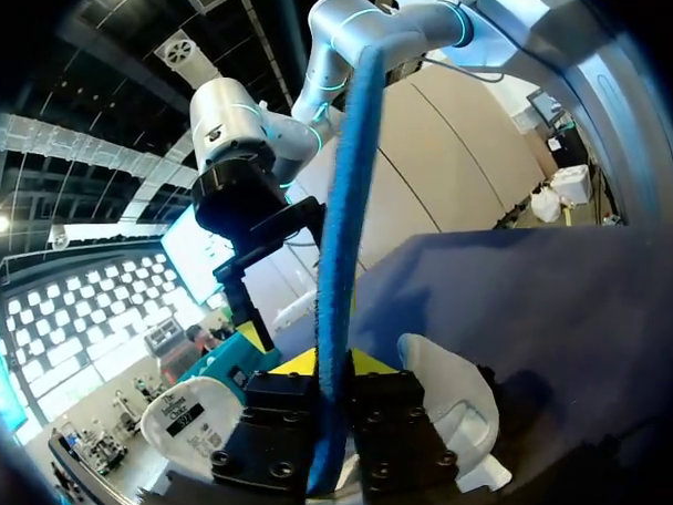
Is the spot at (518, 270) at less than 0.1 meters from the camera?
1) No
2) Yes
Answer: 1
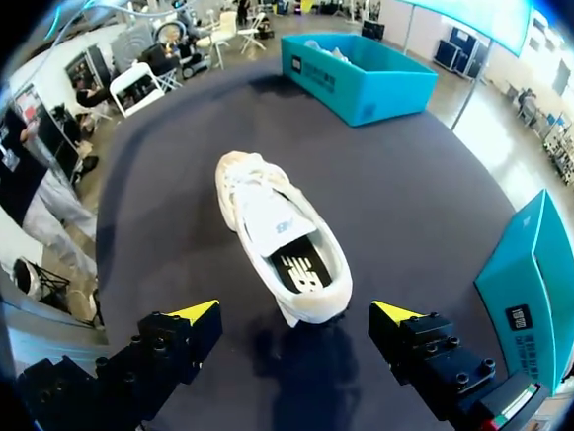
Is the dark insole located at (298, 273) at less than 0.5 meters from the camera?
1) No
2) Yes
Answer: 2
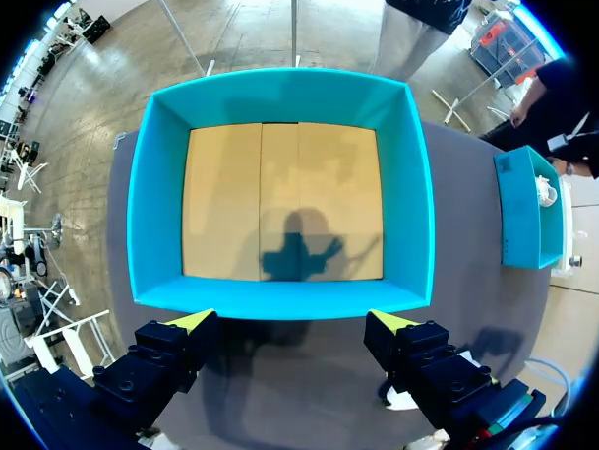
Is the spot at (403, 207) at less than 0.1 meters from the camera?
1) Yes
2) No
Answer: 2
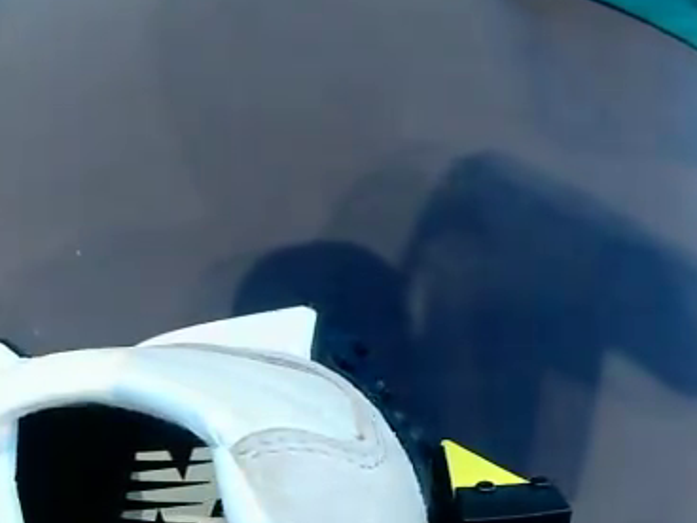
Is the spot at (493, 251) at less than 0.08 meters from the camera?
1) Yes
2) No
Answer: 2
